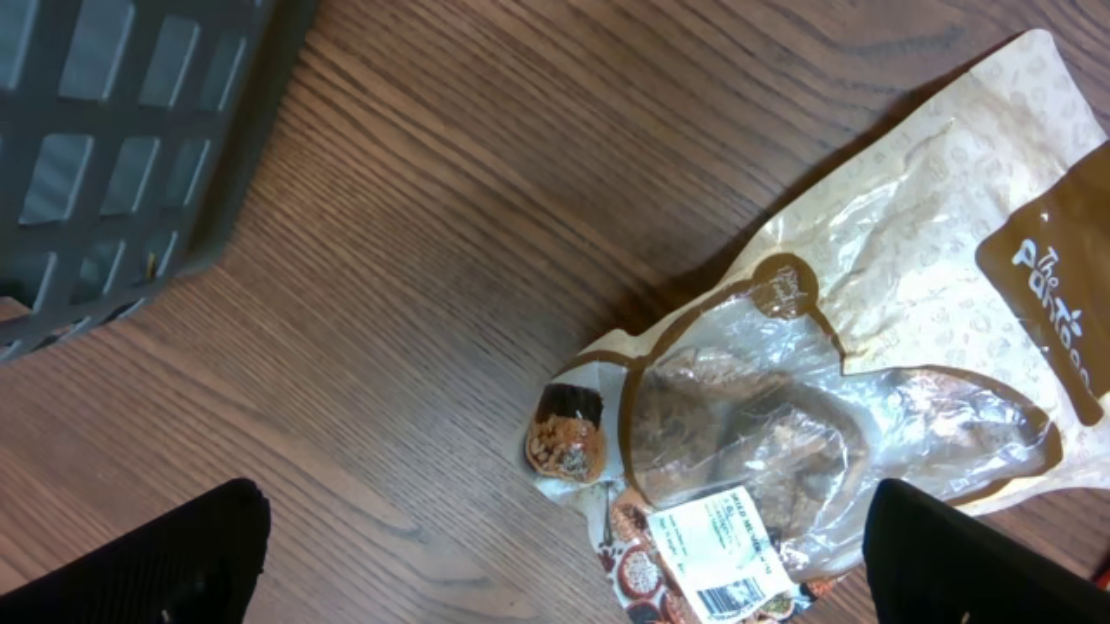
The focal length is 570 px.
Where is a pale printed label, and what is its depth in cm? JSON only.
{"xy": [722, 562], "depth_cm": 20.8}
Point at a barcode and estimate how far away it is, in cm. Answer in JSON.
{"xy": [737, 597], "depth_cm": 20.8}
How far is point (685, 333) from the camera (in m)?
0.20
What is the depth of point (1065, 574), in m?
0.06
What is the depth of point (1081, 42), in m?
0.18
